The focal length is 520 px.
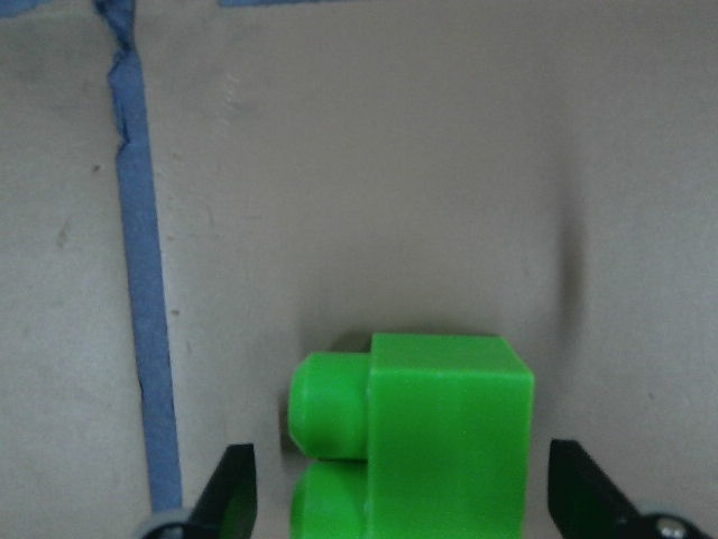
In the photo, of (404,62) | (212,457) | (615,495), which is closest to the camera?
(615,495)

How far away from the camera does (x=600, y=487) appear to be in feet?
0.389

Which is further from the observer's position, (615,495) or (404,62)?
(404,62)

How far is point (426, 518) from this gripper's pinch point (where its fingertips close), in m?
0.036

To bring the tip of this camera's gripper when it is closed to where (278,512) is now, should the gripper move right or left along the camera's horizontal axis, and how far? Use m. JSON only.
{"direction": "left", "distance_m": 0.038}

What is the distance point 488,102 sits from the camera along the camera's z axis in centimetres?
14.1

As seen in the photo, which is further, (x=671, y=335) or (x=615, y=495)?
(x=671, y=335)

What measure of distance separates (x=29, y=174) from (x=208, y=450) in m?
0.096

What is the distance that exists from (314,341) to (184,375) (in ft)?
0.134

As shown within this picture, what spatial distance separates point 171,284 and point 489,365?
0.303 ft

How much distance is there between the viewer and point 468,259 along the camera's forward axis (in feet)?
0.486

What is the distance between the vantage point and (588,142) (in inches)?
5.57

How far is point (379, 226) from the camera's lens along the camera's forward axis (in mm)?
147

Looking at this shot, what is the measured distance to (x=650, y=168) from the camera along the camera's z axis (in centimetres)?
14.2

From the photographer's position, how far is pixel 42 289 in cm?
15.4

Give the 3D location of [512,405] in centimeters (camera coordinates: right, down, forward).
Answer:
(3.5, 3.1, 12.0)

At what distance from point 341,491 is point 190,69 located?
0.391 feet

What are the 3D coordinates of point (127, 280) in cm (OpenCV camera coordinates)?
(-6.8, 0.3, 15.3)

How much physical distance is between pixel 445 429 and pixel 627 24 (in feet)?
0.375

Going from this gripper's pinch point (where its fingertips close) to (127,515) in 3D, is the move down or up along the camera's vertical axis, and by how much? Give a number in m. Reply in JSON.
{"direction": "down", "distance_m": 0.021}

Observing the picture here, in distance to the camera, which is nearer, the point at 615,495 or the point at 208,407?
the point at 615,495

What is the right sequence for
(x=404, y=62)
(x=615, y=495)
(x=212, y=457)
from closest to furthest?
(x=615, y=495)
(x=404, y=62)
(x=212, y=457)

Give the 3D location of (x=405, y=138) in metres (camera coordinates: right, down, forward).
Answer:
(0.012, -0.036, 0.143)

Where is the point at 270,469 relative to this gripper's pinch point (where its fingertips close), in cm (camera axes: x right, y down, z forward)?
(-4.0, 0.4, 0.1)

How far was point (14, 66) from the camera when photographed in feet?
0.470

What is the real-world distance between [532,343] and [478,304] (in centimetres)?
1.9

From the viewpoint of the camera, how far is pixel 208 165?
0.146m
